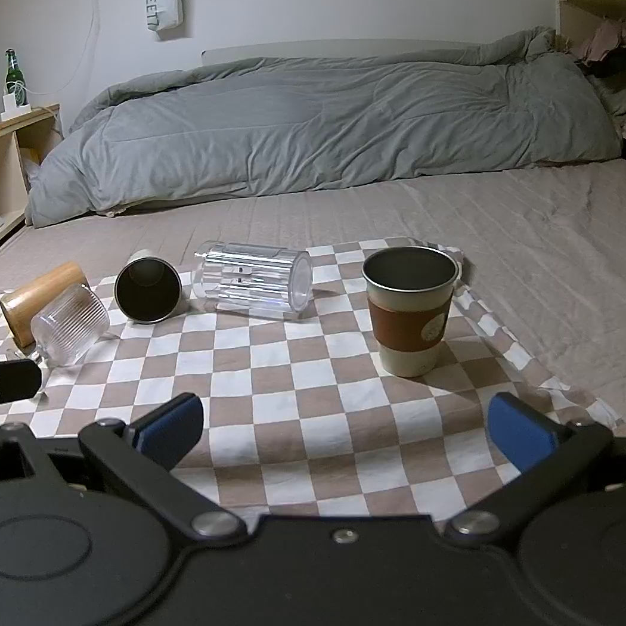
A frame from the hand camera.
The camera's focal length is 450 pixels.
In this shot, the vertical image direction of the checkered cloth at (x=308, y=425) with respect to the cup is down.
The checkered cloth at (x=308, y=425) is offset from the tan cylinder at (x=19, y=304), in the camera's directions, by 37.6 centimetres right, 9.6 centimetres down and 7.6 centimetres back.
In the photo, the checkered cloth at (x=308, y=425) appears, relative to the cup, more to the left.
